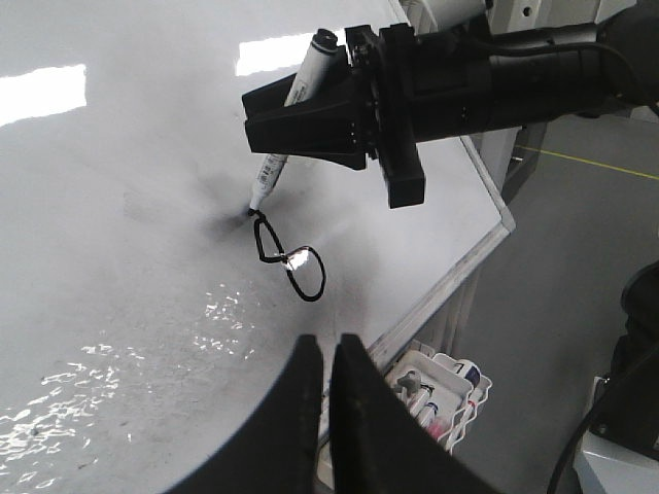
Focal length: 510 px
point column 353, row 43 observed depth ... 299 millimetres
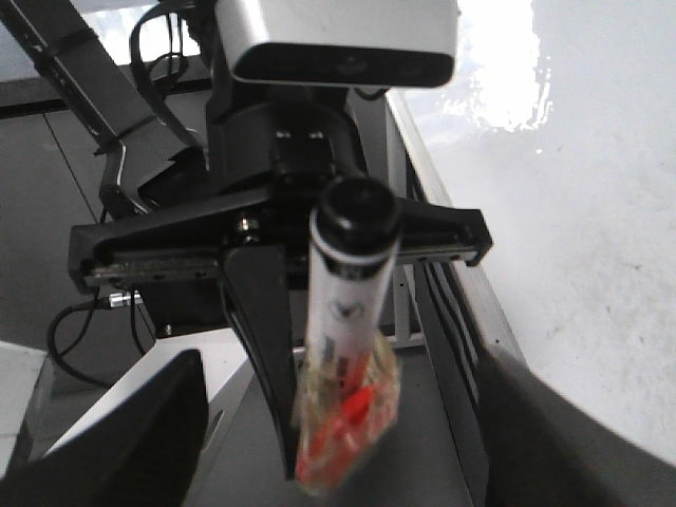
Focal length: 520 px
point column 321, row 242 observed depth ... 89 millimetres
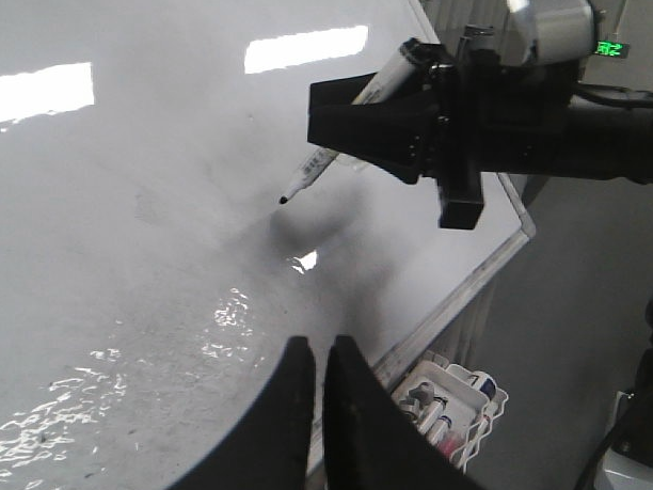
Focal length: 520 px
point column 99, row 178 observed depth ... 289 millimetres
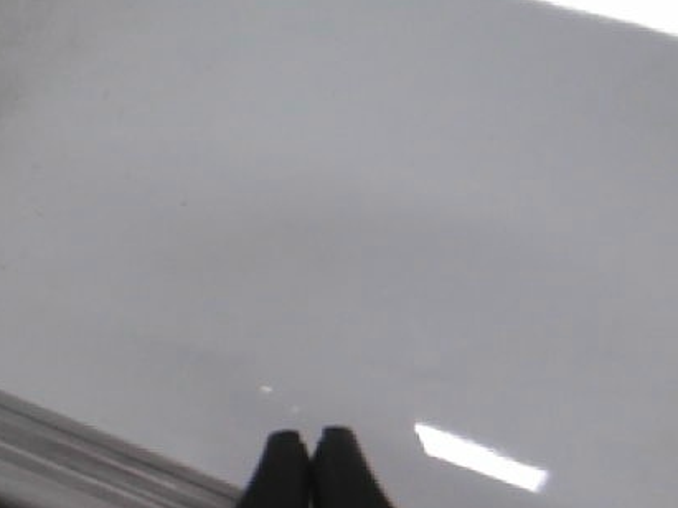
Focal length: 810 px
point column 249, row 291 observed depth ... 168 millimetres
